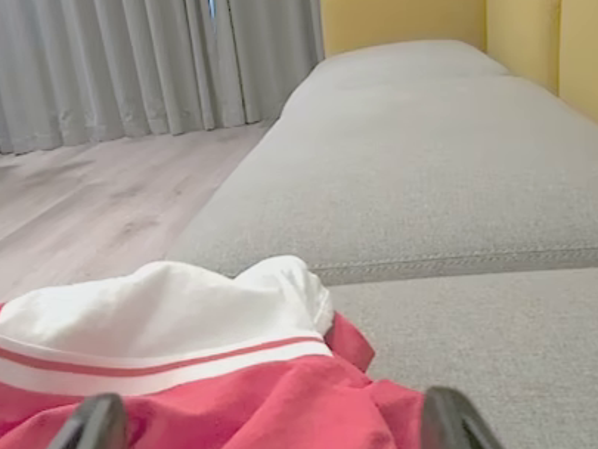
**Question:** Guess how far the point at (112, 42) is from the lens.
**Answer:** Around 3952 mm.

**Question:** For the point at (105, 429) and the point at (225, 400), which is farther from the camera?
**Answer:** The point at (225, 400).

**Question:** Find the real distance, not the image one, between the point at (595, 180) and the point at (204, 194).
**Answer:** Around 1905 mm.

**Question:** what depth is the point at (132, 356) at
**Answer:** Around 290 mm.

**Question:** What's the distance from my viewpoint to the point at (204, 194)?
**Answer:** Around 2558 mm.

